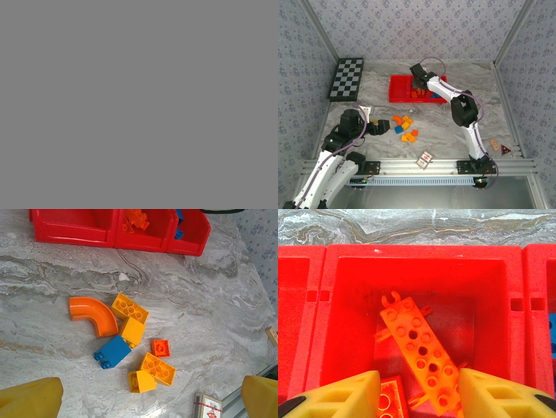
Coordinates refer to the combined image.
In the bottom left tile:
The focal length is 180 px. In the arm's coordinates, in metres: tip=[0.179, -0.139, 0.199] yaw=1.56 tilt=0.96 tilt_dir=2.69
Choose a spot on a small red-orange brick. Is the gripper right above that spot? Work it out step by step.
Small red-orange brick: at (161, 348)
Where the gripper would land: (79, 389)
Gap right in the picture: about 0.132 m
Gap up in the picture: about 0.072 m
Picture right, in the arm's axes = (cos(yaw), sin(yaw)) = (cos(1.56), sin(1.56)) = (0.011, 1.000)
Picture up, in the arm's axes = (-sin(yaw), cos(yaw)) = (-1.000, 0.011)
Move = gap right * picture right + gap up * picture up = 0.132 * (0.011, 1.000) + 0.072 * (-1.000, 0.011) = (-0.071, 0.133) m
New position = tip + move = (0.179, -0.139) + (-0.071, 0.133) = (0.108, -0.006) m
Distance to move = sqrt((-0.071)^2 + 0.133^2) = 0.151 m
Lined up (within 0.02 m)? 0.151 >= 0.02, so no
